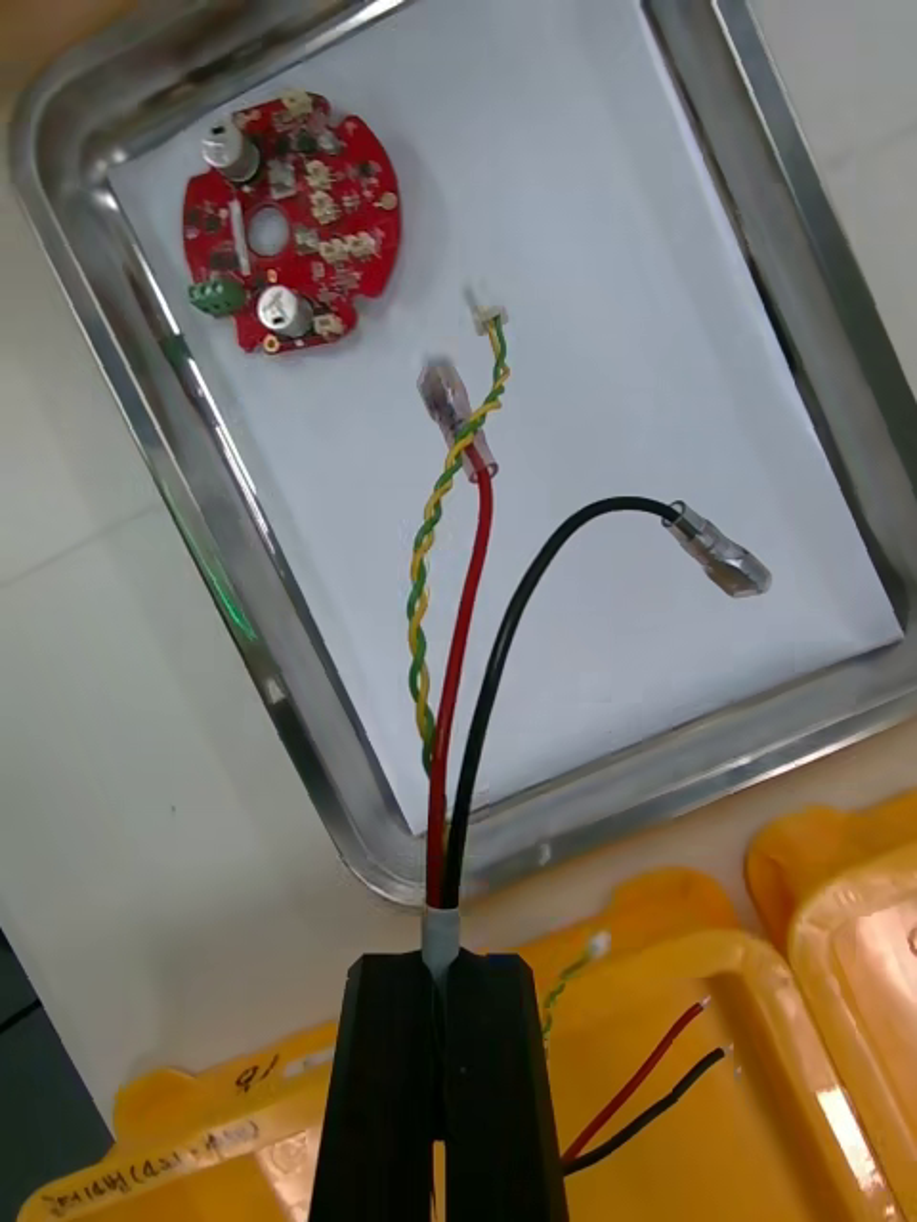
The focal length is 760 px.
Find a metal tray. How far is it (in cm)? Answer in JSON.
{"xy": [65, 142], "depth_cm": 28.3}
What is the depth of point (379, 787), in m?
0.32
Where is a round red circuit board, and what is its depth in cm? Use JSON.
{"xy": [342, 210], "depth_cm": 27.9}
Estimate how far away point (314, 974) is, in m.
0.33
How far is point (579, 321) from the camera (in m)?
0.29
